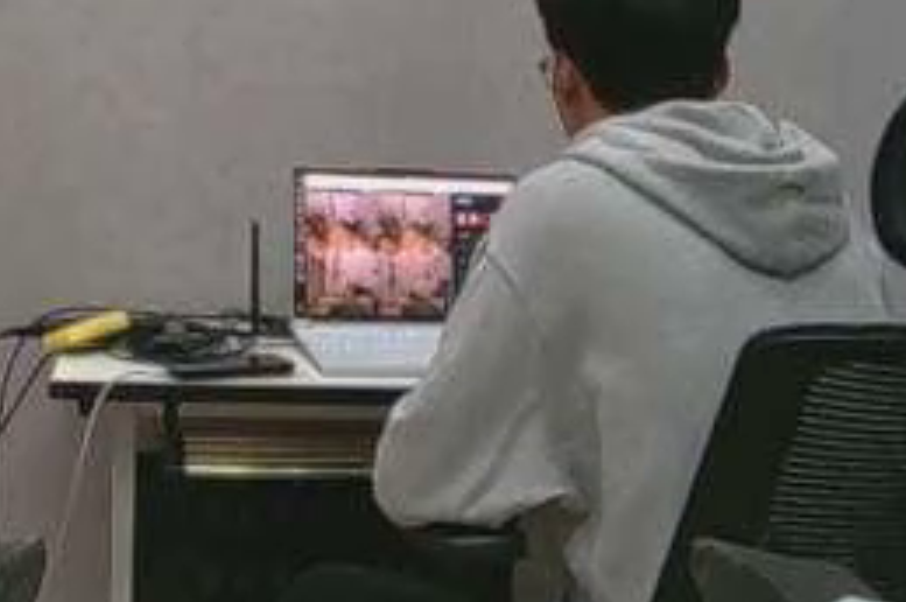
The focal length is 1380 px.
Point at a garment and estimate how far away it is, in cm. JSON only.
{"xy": [690, 225], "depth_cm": 117.2}
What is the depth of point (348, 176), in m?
2.014
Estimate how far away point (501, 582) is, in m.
1.244
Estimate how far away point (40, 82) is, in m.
2.128
